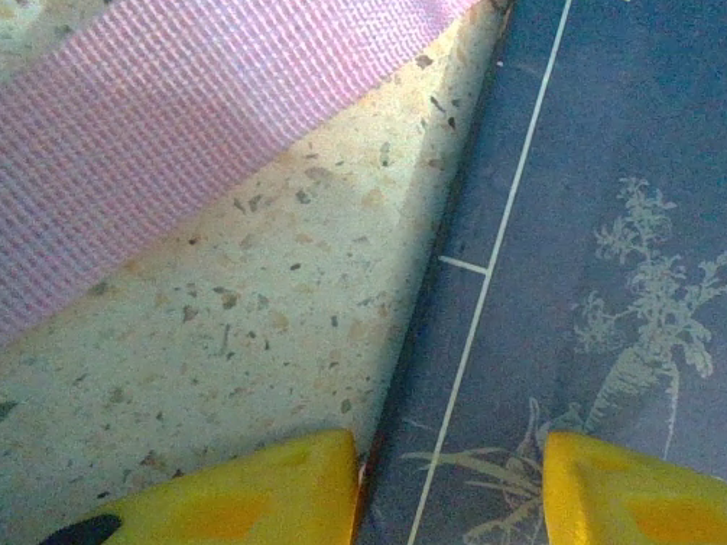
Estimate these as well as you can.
To be aimed dead at the pink strap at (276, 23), I should move in my camera view up.
Measured left/right from the fingertips, the pink strap sits 2.3 cm left.
Only counting the approach direction, the pink strap is forward of the fingertip plane by 1.3 cm.
